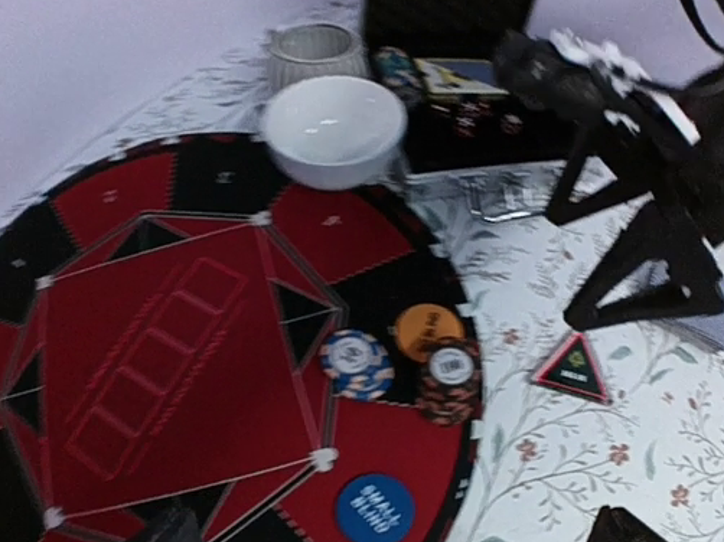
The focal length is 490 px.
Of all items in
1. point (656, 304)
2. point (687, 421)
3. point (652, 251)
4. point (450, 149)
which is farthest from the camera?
point (450, 149)

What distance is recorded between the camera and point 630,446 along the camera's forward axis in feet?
1.01

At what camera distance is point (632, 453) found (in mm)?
306

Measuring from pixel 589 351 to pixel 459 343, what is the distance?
0.362 feet

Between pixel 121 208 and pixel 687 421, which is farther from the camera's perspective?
pixel 121 208

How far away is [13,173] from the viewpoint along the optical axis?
41.0cm

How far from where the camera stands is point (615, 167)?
10.42 inches

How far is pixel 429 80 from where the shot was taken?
19.20 inches

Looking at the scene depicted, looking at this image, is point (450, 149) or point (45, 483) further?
point (450, 149)

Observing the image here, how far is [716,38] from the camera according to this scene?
0.47m

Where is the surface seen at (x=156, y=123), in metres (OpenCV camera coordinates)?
(-0.224, -0.161, 0.490)

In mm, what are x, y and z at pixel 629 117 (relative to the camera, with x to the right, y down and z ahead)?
(117, -69, 188)

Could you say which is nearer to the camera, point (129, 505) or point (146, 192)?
point (129, 505)

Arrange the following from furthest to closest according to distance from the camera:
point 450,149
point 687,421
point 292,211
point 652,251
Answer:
point 450,149, point 292,211, point 687,421, point 652,251

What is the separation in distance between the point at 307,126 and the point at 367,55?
14.3 centimetres

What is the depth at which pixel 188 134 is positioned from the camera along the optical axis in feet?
1.56

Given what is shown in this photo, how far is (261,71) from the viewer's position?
541 mm

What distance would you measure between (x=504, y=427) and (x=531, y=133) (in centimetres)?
30.0

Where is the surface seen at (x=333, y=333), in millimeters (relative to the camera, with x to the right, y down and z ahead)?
(-20, 44, 346)

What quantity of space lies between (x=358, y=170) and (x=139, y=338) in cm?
21.2

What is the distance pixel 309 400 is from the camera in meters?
0.33

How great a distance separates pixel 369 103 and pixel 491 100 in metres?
0.15

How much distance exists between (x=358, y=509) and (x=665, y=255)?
23.0 centimetres
